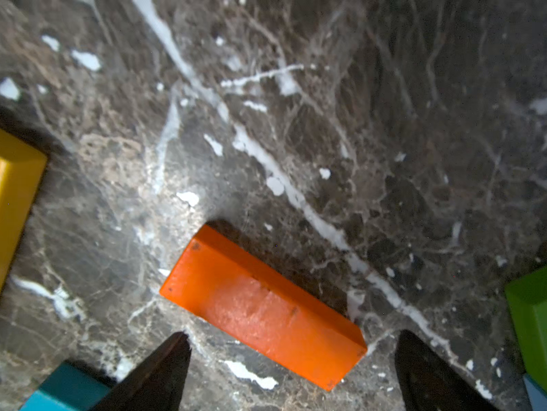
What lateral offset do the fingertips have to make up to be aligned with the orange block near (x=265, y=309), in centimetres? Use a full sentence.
The left/right gap between the gripper fingers and the orange block near (x=265, y=309) measures 1.0 centimetres left.

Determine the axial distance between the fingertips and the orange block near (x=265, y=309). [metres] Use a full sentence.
Projected onto the approach axis, the distance from the fingertips to the orange block near (x=265, y=309) comes to 0.006 metres.

